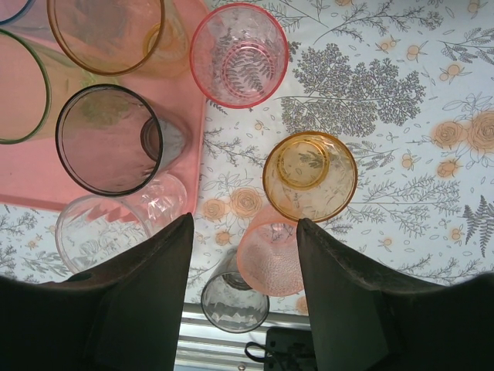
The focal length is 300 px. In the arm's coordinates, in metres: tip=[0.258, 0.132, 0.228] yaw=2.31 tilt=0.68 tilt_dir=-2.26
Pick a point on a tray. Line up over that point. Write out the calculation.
Tray: pixel (35, 181)
Where the gripper would land: (263, 177)
Gap right in the image ≈ -0.303 m
Gap up in the image ≈ -0.025 m
Image right, in the arm's axes = (cos(yaw), sin(yaw)) = (cos(2.31), sin(2.31)) = (-0.674, 0.739)
Image up, in the arm's axes = (-sin(yaw), cos(yaw)) = (-0.739, -0.674)
Move = gap right × image right + gap up × image up = -0.303 × (-0.674, 0.739) + (-0.025) × (-0.739, -0.674) = (0.223, -0.207) m
Goal = tip + move = (0.258, 0.132) + (0.223, -0.207) = (0.481, -0.075) m
Distance to move = √(0.223² + (-0.207)²) = 0.304 m
Lined up before the move (within 0.02 m)? 0.304 ≥ 0.02, so no
